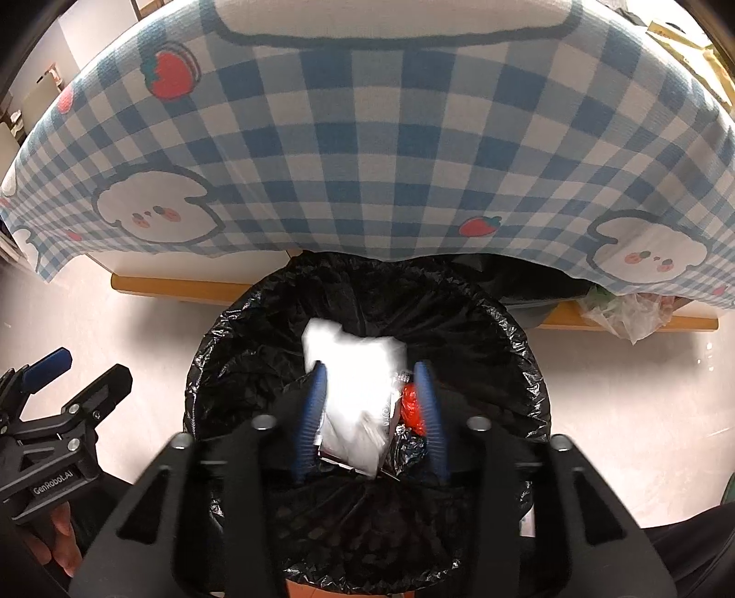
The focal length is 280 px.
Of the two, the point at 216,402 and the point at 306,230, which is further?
the point at 216,402

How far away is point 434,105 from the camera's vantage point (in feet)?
0.243

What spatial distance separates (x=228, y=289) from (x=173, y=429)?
355 mm

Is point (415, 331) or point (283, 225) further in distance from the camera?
point (415, 331)

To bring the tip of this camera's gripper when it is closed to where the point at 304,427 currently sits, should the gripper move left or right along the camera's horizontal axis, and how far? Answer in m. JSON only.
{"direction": "left", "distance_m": 0.023}

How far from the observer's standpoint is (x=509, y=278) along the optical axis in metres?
0.257

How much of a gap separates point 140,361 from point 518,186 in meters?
0.713

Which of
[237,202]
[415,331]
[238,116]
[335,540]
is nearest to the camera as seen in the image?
[238,116]

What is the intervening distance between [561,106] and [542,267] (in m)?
0.216

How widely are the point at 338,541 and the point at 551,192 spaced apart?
29.2cm

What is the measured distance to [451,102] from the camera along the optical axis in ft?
0.236

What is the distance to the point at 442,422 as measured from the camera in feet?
0.266

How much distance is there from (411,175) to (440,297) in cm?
13.5

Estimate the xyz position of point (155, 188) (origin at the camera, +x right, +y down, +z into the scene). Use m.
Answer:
(-0.119, -0.060, 0.111)

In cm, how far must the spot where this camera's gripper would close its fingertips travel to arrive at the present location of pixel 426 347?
17.4

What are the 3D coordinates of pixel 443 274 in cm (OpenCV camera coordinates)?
(5.3, -1.9, 21.4)

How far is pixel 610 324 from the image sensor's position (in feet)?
0.840

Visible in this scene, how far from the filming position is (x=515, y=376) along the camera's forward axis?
191mm

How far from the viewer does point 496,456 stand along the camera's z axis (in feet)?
0.204

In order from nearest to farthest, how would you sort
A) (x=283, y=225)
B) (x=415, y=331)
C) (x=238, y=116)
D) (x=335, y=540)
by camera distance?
(x=238, y=116) → (x=283, y=225) → (x=335, y=540) → (x=415, y=331)

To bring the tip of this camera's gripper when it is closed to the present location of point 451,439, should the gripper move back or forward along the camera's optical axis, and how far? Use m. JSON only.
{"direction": "back", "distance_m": 0.056}

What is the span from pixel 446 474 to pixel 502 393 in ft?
0.546

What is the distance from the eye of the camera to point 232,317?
0.206 metres

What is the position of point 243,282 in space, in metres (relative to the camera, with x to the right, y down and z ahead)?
(-0.155, -0.020, 0.310)

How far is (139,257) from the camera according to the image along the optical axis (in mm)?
264

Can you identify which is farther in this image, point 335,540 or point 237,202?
point 335,540

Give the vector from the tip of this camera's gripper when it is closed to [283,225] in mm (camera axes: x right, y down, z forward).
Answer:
(-51, -77, 18)
